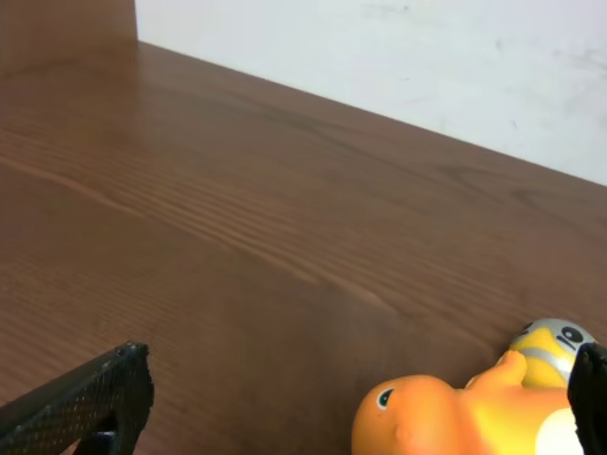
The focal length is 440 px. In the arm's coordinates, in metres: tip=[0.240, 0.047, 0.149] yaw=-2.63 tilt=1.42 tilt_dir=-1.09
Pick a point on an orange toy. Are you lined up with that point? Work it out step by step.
Orange toy: pixel (422, 419)
Going straight down, the gripper lands: below the image
Gap right in the image: about 0.052 m
Gap up in the image: about 0.049 m
Image right, in the arm's axes = (cos(yaw), sin(yaw)) = (cos(-2.63), sin(-2.63)) = (-0.872, -0.490)
Image up, in the arm's axes = (-sin(yaw), cos(yaw)) = (0.490, -0.872)
Move = gap right * image right + gap up * image up = 0.052 * (-0.872, -0.490) + 0.049 * (0.490, -0.872) = (-0.021, -0.068) m
Target = tip + move = (0.240, 0.047) + (-0.021, -0.068) = (0.219, -0.021) m
Distance to move = sqrt((-0.021)^2 + (-0.068)^2) = 0.071 m
Lined up (within 0.02 m)? 0.071 >= 0.02, so no
